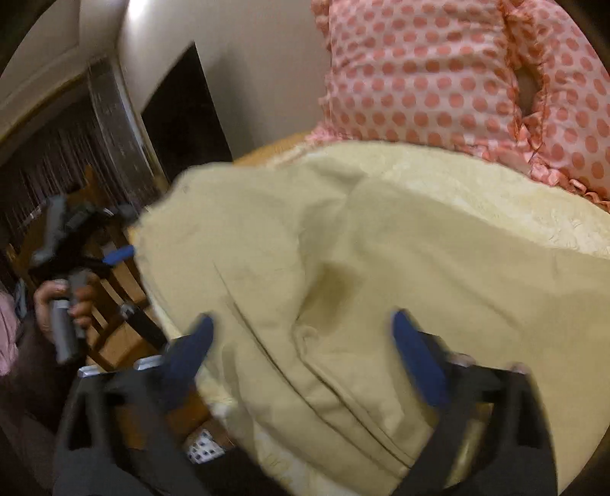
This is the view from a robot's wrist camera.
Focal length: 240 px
[request] depth from camera for point (277, 353)
Measure in inches.
[reply] About 4.4 inches.
[request] am i right that point (188, 356) is further from camera than the pants at (343, 275)
[reply] No.
